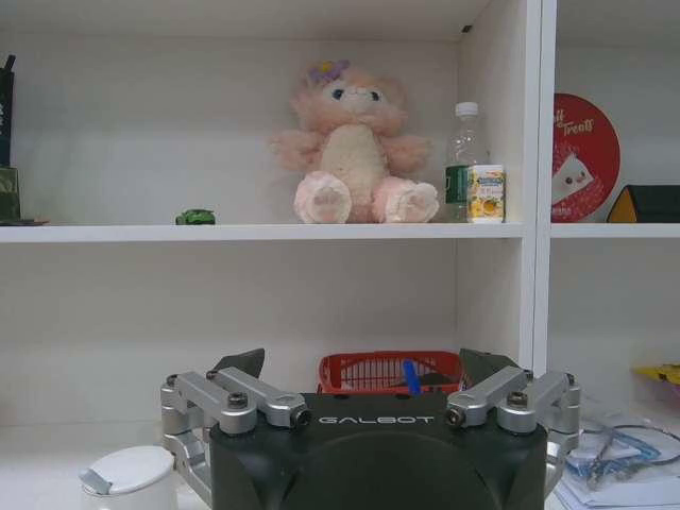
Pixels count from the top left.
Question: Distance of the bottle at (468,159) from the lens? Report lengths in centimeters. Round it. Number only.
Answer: 61

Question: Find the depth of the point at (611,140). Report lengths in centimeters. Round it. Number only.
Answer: 70

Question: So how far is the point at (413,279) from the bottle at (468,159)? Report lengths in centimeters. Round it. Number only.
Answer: 25

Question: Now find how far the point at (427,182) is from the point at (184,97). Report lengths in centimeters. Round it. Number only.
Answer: 45

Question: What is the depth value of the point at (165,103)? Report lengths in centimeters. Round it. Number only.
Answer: 72

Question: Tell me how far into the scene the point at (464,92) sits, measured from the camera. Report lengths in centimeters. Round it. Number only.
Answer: 72

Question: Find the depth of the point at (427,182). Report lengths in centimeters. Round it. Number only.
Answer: 76

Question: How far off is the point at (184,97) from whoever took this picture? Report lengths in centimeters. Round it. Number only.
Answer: 72

